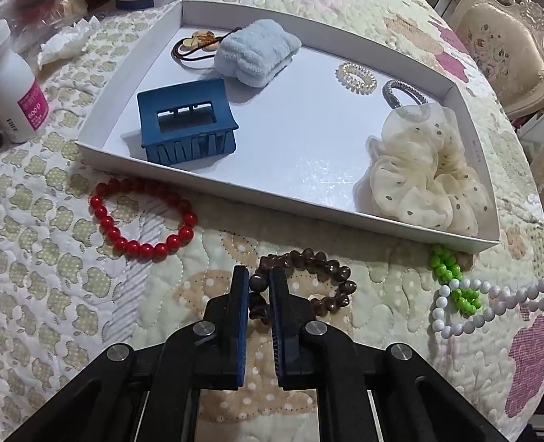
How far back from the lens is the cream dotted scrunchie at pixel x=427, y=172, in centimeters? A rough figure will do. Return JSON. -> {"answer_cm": 19}
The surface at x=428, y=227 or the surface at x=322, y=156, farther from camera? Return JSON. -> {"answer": "surface at x=322, y=156"}
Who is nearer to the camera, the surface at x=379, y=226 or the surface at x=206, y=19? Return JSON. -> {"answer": "surface at x=379, y=226"}
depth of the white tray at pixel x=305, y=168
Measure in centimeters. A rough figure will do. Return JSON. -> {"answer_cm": 20}
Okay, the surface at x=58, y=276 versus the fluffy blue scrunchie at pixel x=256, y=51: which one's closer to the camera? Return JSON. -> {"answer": "surface at x=58, y=276"}
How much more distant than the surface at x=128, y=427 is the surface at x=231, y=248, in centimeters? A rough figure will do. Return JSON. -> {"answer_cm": 13}
